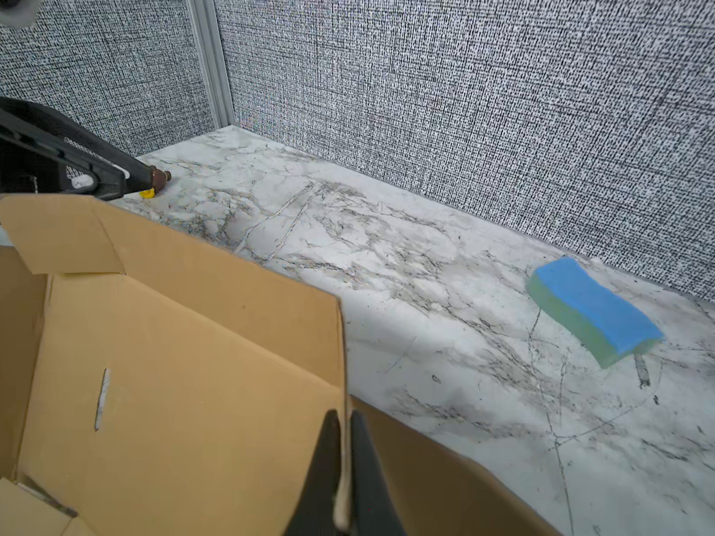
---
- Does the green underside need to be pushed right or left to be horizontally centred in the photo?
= left
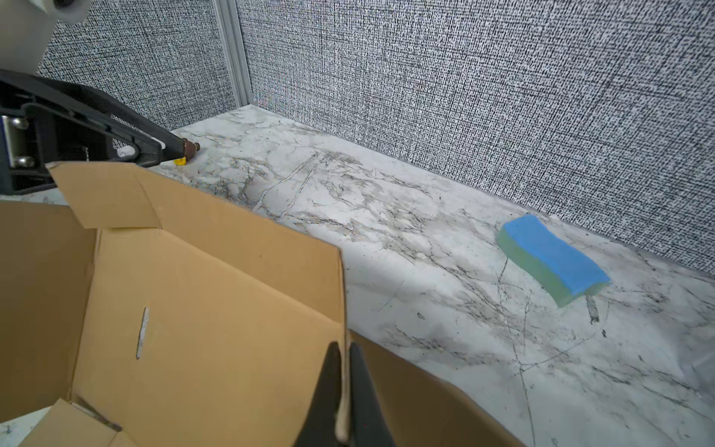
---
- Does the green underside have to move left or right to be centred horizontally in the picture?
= left
